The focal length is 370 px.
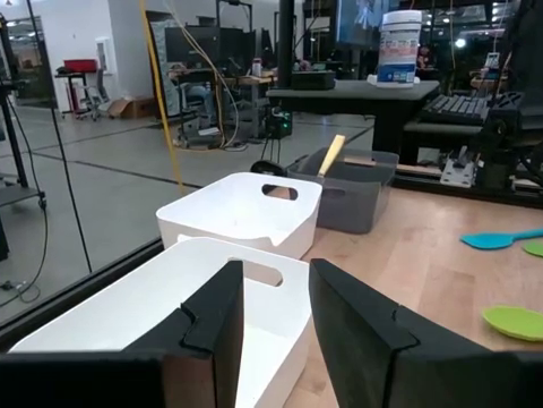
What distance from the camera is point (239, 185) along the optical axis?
0.54 meters

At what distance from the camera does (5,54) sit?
102.67 inches

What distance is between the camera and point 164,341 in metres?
0.06

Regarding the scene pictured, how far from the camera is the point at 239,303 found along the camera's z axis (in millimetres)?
84

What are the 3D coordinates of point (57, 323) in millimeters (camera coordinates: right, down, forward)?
(-141, 79, 228)

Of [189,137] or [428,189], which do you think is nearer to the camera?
[428,189]

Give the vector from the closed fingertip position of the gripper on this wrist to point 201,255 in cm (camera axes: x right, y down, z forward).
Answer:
(-6.5, 2.8, 22.5)

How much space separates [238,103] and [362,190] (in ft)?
15.11

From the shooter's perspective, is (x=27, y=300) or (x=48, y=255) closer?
(x=27, y=300)

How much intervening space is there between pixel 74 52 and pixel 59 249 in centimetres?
472.9

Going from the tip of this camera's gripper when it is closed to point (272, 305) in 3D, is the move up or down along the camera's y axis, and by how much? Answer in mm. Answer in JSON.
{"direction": "down", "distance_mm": 70}

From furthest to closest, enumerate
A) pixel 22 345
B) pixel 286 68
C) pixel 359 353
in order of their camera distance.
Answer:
1. pixel 286 68
2. pixel 22 345
3. pixel 359 353

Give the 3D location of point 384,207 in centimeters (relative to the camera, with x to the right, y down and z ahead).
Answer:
(18.3, 0.7, 61.9)

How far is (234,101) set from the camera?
476.9 cm

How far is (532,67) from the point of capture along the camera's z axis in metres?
0.60

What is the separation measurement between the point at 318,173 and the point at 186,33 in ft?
13.92

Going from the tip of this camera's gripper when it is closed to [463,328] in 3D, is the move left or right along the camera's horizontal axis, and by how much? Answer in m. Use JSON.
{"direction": "right", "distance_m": 0.179}

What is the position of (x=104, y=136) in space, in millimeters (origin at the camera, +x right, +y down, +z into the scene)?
(-2460, -992, 5199)

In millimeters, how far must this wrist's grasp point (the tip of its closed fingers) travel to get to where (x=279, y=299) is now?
220

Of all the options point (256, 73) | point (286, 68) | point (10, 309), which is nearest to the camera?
point (286, 68)

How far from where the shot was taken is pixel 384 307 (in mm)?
75

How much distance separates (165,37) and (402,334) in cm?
503.8

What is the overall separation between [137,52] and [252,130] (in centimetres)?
265.1

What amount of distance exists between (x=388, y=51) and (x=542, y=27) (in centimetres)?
60.2

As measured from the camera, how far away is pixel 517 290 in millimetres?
421

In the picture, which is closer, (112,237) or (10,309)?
(10,309)

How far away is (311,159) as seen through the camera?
2.242ft
